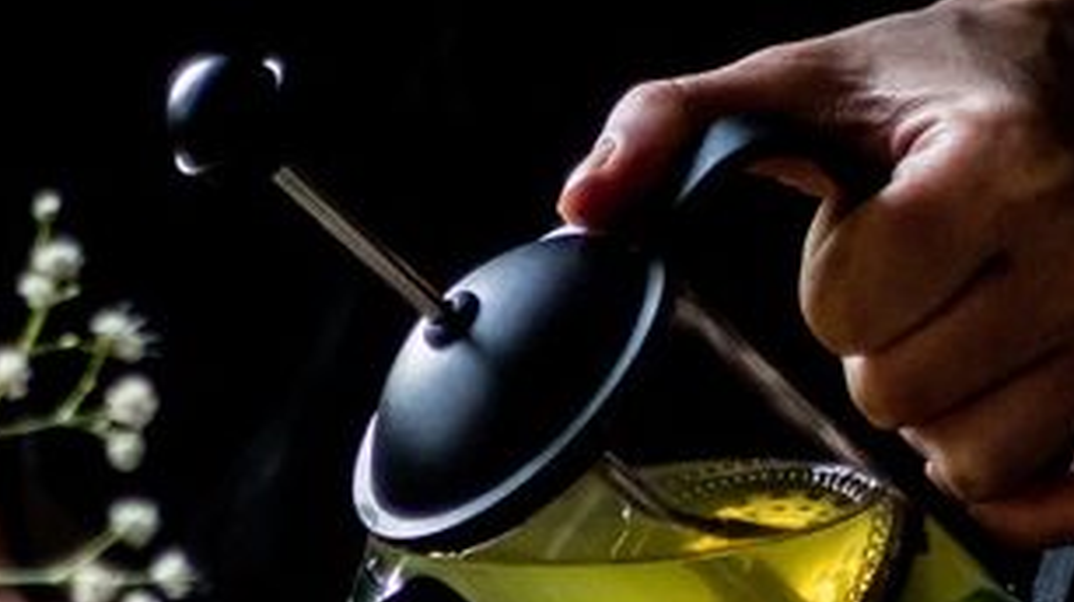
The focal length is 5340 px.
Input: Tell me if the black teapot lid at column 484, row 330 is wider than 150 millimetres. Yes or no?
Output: No
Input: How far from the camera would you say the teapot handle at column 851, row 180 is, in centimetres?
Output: I'd say 97.6 centimetres.
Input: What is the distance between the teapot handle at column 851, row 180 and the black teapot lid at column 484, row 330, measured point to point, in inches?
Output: It comes to 3.7 inches.
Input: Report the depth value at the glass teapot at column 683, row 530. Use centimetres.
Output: Roughly 95.5 centimetres.
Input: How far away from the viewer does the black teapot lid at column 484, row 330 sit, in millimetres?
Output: Approximately 921 millimetres.
